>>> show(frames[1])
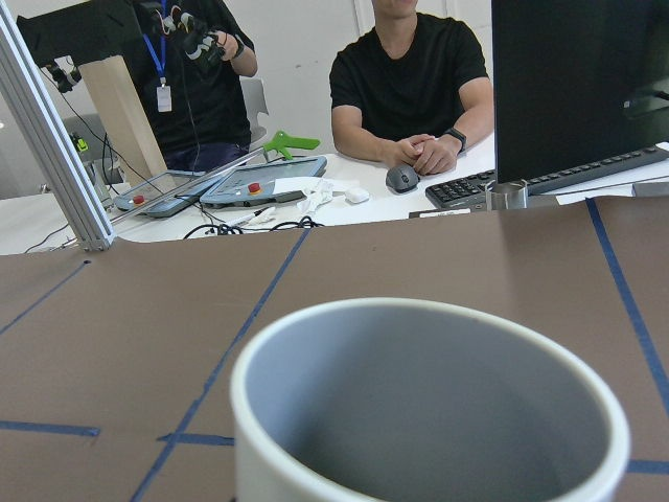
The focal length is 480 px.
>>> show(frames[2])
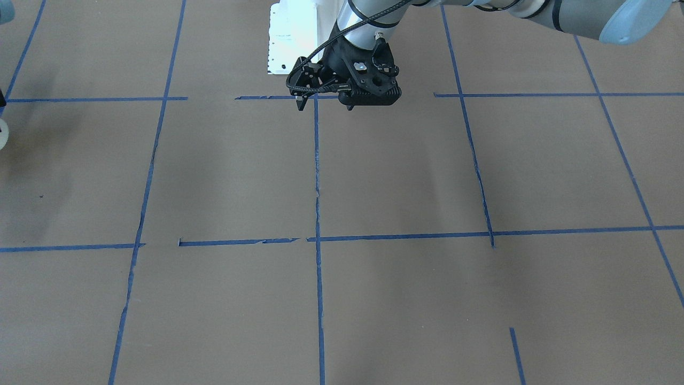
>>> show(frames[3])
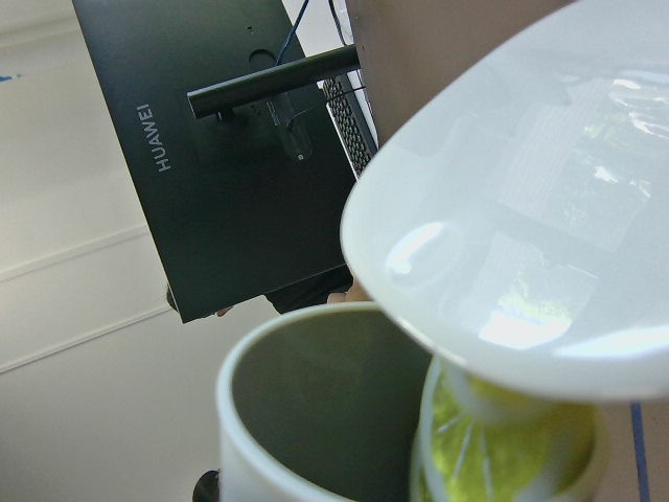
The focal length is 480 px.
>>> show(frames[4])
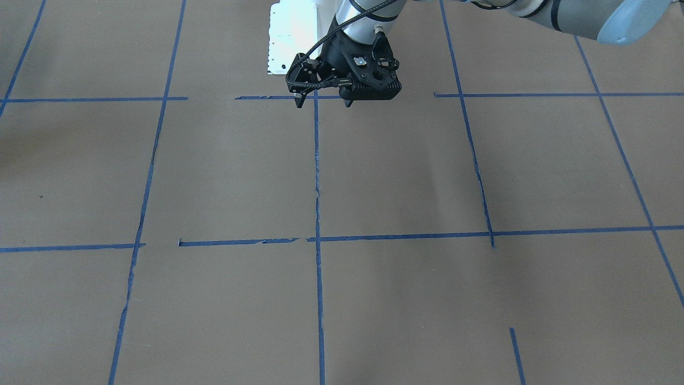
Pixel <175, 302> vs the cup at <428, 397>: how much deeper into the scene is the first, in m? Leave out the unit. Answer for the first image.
0.524

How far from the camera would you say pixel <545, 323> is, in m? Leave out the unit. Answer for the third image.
0.117

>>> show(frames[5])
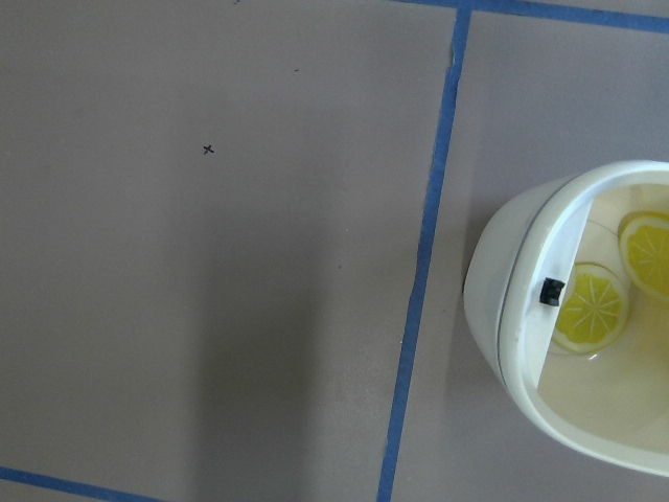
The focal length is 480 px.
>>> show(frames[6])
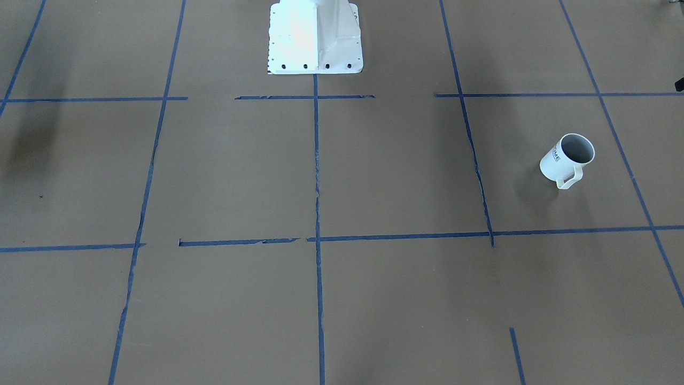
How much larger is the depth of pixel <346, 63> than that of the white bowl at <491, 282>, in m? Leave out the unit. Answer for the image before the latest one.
0.097

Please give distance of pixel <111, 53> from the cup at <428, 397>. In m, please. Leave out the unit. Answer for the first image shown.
1.546

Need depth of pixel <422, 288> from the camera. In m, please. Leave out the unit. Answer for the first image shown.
0.555

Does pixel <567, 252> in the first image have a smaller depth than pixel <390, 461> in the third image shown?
nope

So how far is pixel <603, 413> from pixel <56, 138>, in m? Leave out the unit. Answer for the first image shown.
0.853

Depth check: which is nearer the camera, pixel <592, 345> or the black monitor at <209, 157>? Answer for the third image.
pixel <592, 345>

